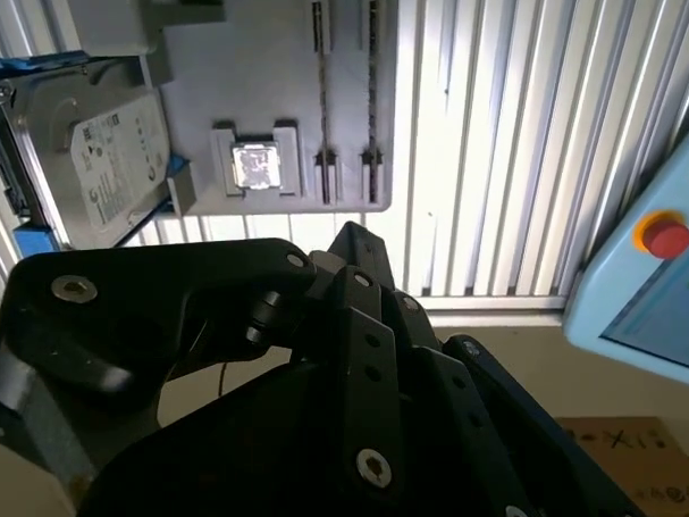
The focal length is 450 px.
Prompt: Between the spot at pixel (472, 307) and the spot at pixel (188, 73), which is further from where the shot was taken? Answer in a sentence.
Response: Measured from the camera, the farther of the spot at pixel (188, 73) and the spot at pixel (472, 307) is the spot at pixel (472, 307).

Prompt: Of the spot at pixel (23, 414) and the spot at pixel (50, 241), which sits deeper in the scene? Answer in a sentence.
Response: Seen from the camera, of the spot at pixel (23, 414) and the spot at pixel (50, 241) the further one is the spot at pixel (50, 241).

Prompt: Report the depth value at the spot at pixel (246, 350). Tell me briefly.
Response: The depth at the spot at pixel (246, 350) is 103mm.

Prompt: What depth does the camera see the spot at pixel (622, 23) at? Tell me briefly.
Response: The depth of the spot at pixel (622, 23) is 308mm.

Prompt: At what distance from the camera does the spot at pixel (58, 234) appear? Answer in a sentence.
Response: In camera coordinates, the spot at pixel (58, 234) has a depth of 224mm.

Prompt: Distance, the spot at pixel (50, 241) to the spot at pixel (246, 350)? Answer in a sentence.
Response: The direct distance between the spot at pixel (50, 241) and the spot at pixel (246, 350) works out to 171mm.

